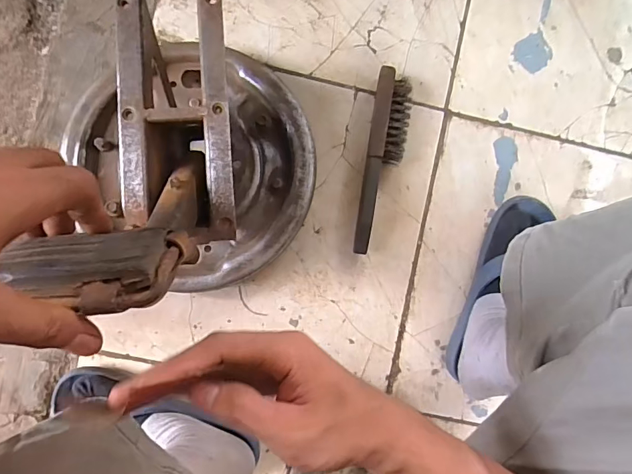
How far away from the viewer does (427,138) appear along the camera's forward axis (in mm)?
579

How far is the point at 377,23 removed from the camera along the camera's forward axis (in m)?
0.573

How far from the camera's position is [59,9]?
55.9cm

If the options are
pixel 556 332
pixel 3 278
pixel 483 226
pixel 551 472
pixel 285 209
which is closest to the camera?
pixel 3 278

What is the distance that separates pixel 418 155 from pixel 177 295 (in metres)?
0.364

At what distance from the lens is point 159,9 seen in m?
0.561

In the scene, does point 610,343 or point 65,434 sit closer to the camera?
point 610,343

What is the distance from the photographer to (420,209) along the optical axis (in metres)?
0.579

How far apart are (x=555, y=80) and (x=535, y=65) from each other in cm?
3.3

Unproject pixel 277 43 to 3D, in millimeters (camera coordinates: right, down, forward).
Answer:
(-50, -252, 567)

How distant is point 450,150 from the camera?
1.903 ft

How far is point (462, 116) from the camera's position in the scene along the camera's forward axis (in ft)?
1.901

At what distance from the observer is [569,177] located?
58.9 cm

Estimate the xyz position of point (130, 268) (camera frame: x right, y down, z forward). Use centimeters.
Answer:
(-8.2, 1.4, 19.3)

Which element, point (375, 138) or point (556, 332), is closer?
point (556, 332)

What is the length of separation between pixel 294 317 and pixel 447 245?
0.738 feet

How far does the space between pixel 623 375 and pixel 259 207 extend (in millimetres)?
398

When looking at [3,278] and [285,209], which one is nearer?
[3,278]

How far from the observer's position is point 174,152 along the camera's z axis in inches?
18.76

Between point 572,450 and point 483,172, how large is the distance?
0.385 meters

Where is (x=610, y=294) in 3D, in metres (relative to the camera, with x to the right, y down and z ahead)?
(0.191, 0.037, 0.281)

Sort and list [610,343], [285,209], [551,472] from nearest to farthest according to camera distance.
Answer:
[610,343] → [551,472] → [285,209]

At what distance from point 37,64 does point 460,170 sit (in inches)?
22.14
